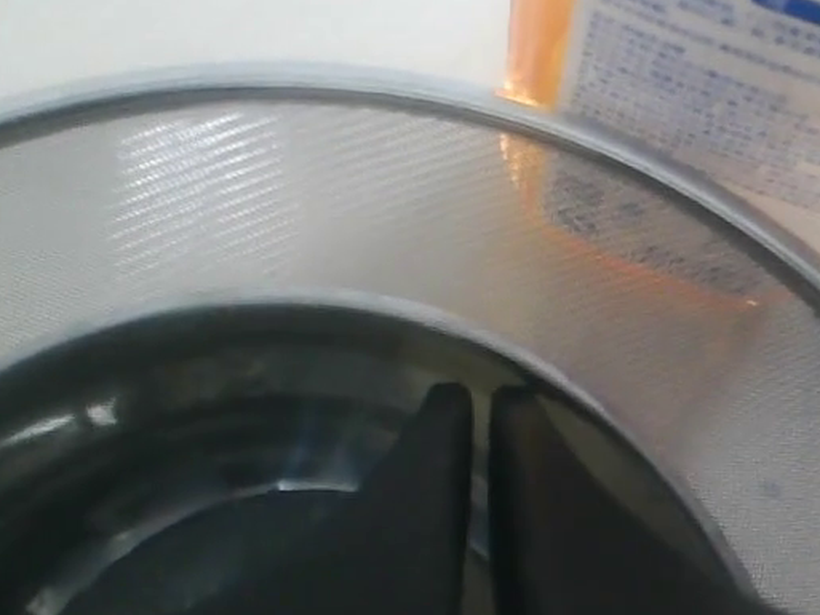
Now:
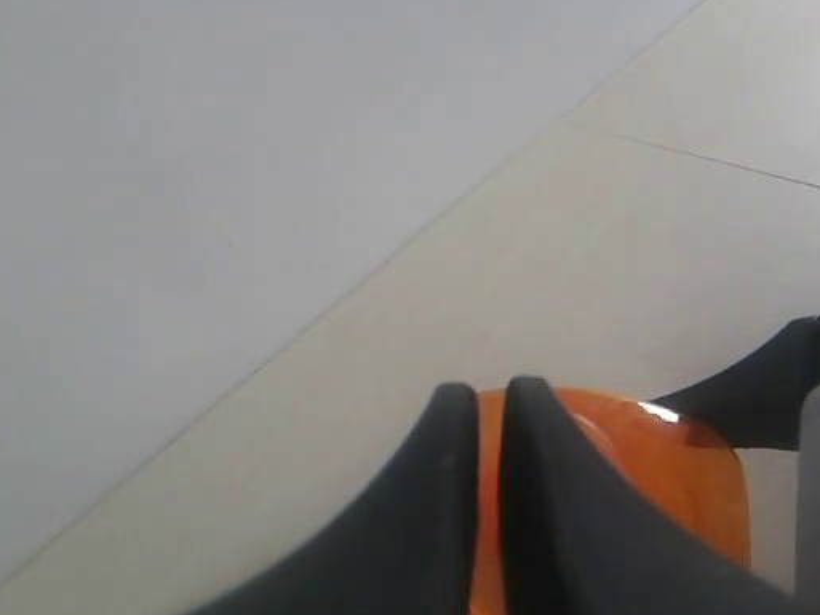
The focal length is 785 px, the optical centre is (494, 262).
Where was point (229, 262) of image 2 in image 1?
out of view
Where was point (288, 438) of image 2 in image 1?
out of view
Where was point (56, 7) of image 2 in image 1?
out of view
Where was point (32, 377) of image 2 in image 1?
out of view
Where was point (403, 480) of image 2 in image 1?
on the gripper
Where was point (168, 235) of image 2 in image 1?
out of view
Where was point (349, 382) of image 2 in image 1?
out of view
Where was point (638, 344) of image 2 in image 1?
out of view
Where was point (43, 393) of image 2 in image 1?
out of view
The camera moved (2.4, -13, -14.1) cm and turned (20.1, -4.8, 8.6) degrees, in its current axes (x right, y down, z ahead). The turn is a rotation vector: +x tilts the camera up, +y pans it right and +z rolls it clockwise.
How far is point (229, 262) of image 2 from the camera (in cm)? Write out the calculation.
In image 1: out of view, so can't triangulate
Depth ≈ 45.4 cm
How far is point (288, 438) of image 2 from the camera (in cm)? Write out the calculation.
In image 1: out of view, so can't triangulate
Depth ≈ 45.1 cm
